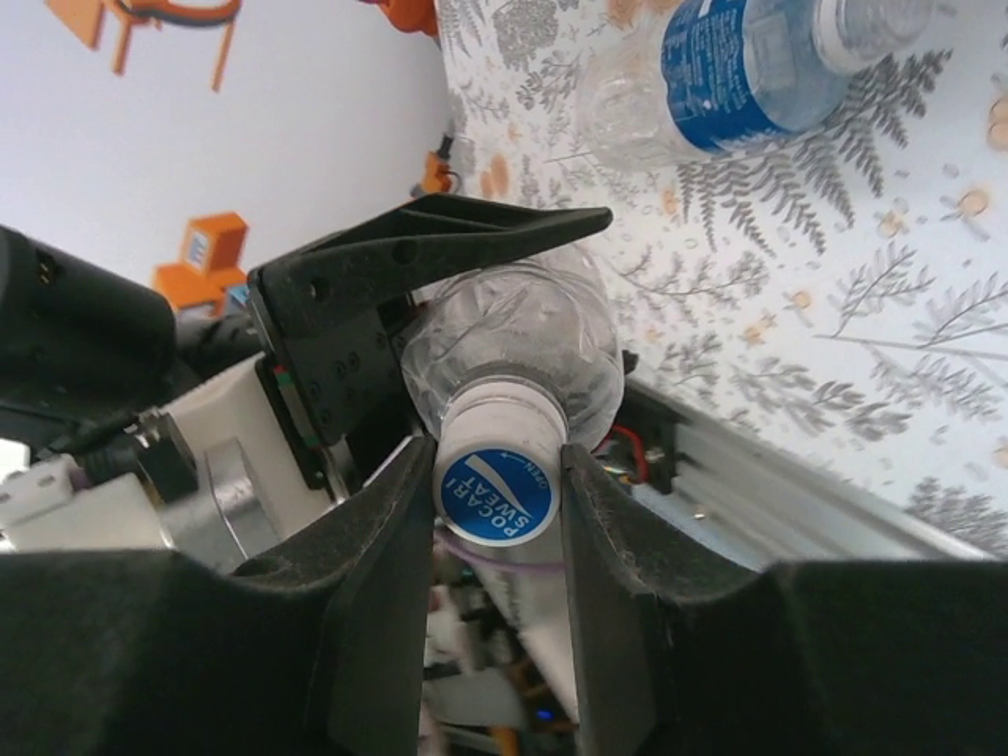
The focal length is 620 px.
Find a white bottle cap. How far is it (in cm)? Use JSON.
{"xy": [501, 429], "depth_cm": 13.3}
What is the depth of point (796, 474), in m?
0.34
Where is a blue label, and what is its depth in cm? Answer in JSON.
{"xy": [495, 492], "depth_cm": 13.3}
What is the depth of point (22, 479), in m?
0.14
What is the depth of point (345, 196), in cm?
69.8
